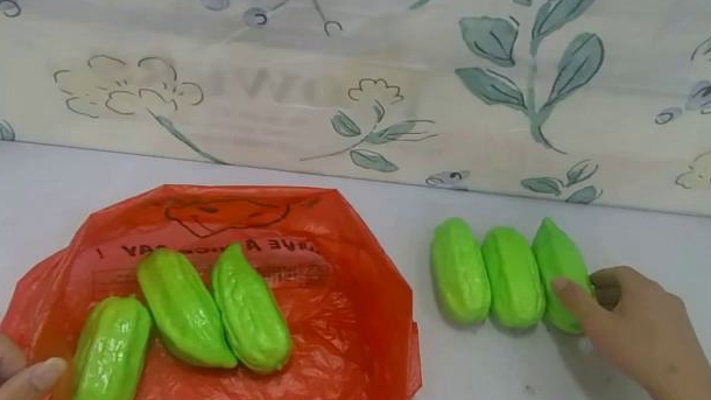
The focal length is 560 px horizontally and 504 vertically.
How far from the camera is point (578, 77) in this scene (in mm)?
494

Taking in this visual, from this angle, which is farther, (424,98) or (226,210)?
(424,98)

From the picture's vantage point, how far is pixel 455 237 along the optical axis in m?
0.538

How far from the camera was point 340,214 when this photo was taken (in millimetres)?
470

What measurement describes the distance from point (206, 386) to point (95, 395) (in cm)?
8.3

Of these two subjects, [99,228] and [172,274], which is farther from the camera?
[172,274]

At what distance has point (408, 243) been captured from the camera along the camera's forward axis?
585 mm

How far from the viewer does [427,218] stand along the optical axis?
0.618 metres

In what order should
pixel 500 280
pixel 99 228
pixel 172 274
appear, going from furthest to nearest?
pixel 500 280, pixel 172 274, pixel 99 228

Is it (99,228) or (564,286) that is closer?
(99,228)

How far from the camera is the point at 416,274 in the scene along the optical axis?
55.1 cm

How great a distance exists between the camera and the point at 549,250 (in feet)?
1.799

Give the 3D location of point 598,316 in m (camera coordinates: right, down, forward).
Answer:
(0.195, 0.104, 0.460)

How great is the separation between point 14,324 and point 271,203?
7.95 inches

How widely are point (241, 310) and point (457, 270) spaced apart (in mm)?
192

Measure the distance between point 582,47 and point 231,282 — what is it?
0.366 meters

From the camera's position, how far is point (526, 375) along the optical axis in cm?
49.7

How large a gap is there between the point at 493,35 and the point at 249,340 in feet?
1.093

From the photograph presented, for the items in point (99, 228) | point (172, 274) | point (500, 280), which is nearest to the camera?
point (99, 228)

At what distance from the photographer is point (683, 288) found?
0.545 metres

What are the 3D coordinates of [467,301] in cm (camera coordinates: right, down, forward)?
(9.7, 9.8, 49.6)

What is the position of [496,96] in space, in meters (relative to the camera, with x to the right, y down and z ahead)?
(0.131, -0.106, 0.519)

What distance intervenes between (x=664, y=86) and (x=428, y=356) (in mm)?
338
